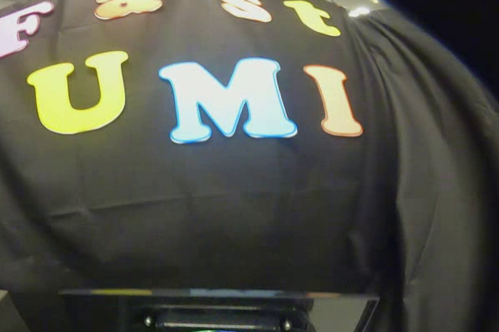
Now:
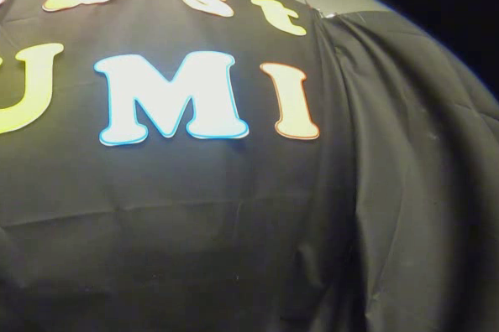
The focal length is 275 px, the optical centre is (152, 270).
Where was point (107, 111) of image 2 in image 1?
[174, 113]
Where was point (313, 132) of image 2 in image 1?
[357, 129]
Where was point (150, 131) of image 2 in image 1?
[213, 130]
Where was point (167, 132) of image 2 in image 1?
[227, 131]
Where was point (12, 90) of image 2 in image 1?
[88, 94]
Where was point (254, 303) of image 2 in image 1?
[306, 284]
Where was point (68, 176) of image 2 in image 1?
[146, 169]
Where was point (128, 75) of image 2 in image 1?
[189, 81]
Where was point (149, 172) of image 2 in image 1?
[214, 165]
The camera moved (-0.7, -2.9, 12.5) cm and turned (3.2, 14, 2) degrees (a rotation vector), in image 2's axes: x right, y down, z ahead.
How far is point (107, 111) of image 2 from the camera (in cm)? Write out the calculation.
In image 1: (174, 113)
Lens distortion: too large to triangulate
Depth by eye ≈ 55.1 cm
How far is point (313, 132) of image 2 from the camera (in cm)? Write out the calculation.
In image 1: (357, 129)
Lens distortion: too large to triangulate
Depth by eye ≈ 60.6 cm
